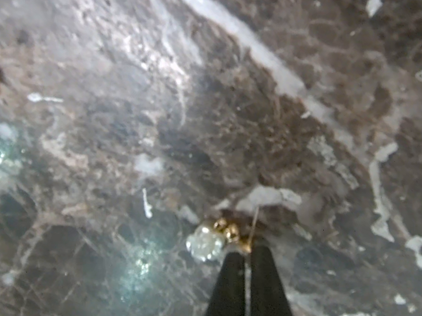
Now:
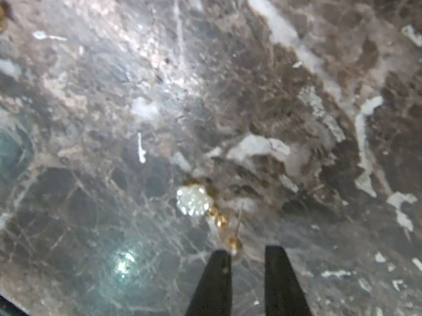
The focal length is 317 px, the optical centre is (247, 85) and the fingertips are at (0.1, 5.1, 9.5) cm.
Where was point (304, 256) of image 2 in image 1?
[321, 301]
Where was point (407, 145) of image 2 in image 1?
out of view
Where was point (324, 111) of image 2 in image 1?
[336, 160]
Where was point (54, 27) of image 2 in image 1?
[48, 89]
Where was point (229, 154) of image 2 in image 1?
[238, 205]
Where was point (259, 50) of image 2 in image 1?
[264, 102]
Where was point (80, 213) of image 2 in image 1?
[88, 267]
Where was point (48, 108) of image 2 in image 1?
[48, 168]
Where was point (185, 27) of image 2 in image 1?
[185, 82]
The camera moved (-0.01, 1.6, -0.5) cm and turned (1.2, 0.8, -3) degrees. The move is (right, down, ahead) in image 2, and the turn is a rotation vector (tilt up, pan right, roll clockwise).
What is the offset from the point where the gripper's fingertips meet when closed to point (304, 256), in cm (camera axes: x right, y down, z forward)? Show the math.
In image 1: (321, 301)
Lens distortion: small
Without the rotation = (321, 301) rotated by (-1.2, -0.8, 3) degrees = (306, 314)
Shift in y = 314 − 256 = 58 px
Pixels from centre = 314 − 85 = 229 px
Depth = (focal length × move down − pixels from centre × move ahead) ÷ shift = (317 × 1.6 − 229 × (-0.5)) ÷ 58 = (507.2 − (-114.5)) ÷ 58 = 621.7 ÷ 58 = 10.7 cm
Right of the camera ≈ 1.9 cm
Down from the camera ≈ 5.4 cm
From the fingertips = (right, down, depth) − fingertips = (1.9, 5.4, 10.7) − (0.1, 5.1, 9.5) = (1.8, 0.3, 1.2) cm
Between the fingers? maybe
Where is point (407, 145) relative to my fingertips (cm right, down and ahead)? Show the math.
In image 1: out of view, so can't triangulate
Estimated depth ≈ 9.8 cm
Right of the camera ≈ 4.9 cm
Down from the camera ≈ 1.7 cm
From the fingertips = (right, down, depth) − fingertips = (4.9, 1.7, 9.8) − (0.1, 5.1, 9.5) = (4.8, -3.4, 0.3) cm
Between the fingers? no
